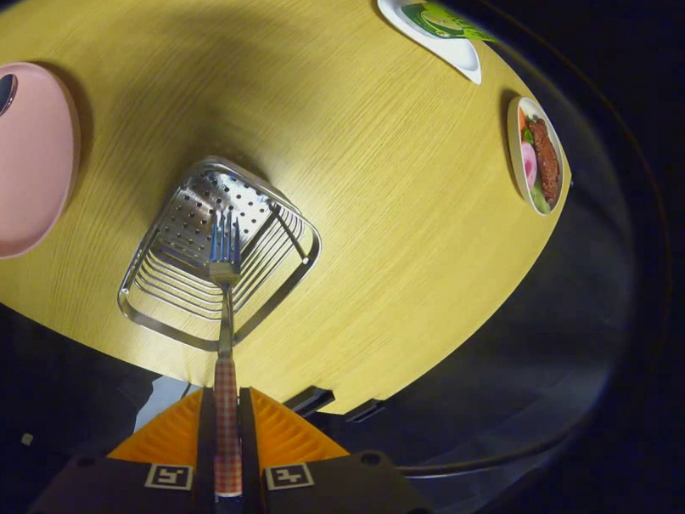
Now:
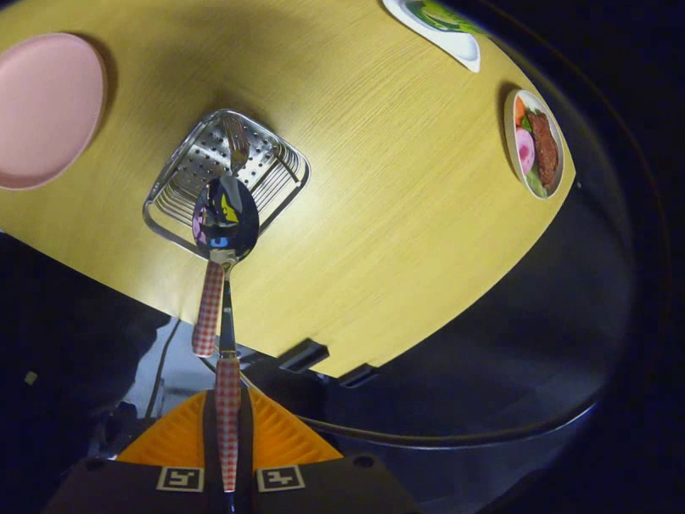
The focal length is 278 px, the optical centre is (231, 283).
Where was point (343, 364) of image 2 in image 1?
[349, 403]
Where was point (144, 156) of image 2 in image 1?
[122, 213]
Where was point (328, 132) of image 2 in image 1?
[329, 174]
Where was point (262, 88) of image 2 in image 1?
[253, 123]
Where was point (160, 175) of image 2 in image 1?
[141, 235]
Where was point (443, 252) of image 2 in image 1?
[449, 287]
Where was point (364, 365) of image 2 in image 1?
[370, 400]
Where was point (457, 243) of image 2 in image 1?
[462, 276]
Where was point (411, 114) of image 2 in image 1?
[417, 144]
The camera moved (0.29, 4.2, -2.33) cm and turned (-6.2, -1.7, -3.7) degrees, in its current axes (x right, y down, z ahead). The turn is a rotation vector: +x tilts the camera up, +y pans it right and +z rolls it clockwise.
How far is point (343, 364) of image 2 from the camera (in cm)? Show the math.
In image 1: (349, 403)
Lens distortion: too large to triangulate
Depth by eye: about 46.5 cm
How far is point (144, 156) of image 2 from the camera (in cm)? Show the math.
In image 1: (122, 213)
Lens distortion: too large to triangulate
Depth by eye: about 22.6 cm
